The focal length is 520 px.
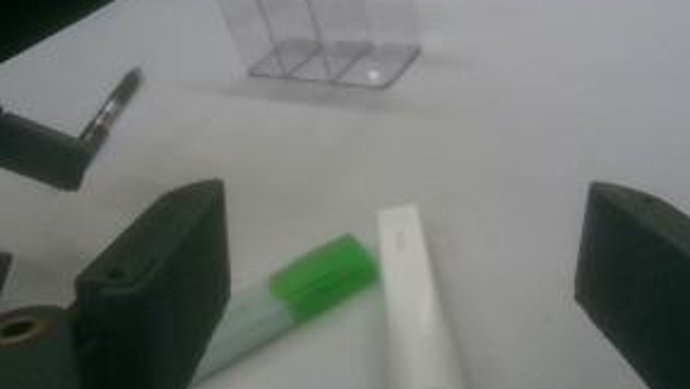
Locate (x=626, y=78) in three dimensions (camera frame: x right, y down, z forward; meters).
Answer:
(0.158, -0.066, 0.287)

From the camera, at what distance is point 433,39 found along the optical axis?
37.6 cm

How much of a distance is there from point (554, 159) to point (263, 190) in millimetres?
152

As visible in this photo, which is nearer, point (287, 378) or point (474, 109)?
point (287, 378)

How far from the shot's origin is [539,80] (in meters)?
0.306

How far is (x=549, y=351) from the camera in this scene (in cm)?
18.0

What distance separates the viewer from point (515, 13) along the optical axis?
1.247 feet

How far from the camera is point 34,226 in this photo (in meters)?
0.313

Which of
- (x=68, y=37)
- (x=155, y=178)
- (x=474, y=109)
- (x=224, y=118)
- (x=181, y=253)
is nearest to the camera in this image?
(x=181, y=253)

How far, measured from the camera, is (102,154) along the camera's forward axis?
36.1 cm

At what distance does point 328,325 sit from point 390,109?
0.511 ft

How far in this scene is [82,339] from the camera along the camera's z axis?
0.066 metres

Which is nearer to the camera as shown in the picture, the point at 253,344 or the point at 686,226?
the point at 686,226

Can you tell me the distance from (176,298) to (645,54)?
1.044ft

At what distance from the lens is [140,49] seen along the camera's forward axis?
50.0 centimetres

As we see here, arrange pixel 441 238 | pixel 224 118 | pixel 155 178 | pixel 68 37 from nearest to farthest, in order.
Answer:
pixel 441 238
pixel 155 178
pixel 224 118
pixel 68 37

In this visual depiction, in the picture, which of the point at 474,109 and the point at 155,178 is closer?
the point at 474,109

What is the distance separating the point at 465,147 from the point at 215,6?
1.243 feet

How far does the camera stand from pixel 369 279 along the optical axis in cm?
21.8

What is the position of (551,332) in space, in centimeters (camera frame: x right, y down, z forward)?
(7.3, 4.9, 18.5)

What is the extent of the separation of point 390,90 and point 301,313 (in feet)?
0.584

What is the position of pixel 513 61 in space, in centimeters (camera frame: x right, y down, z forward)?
(10.8, -8.5, 32.9)

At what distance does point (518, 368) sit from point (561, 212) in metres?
0.078
